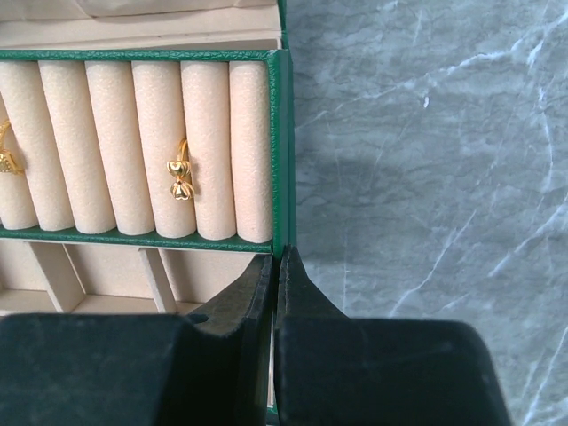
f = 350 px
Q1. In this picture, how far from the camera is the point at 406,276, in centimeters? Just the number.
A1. 30

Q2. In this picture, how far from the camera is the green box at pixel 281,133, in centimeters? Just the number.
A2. 12

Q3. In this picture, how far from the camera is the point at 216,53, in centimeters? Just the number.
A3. 11

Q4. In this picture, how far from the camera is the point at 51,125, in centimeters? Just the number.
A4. 12

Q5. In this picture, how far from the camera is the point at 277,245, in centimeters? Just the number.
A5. 13

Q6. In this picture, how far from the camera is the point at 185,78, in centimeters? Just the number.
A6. 11

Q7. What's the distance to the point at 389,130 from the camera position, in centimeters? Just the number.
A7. 29

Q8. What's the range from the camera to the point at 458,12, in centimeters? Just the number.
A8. 28

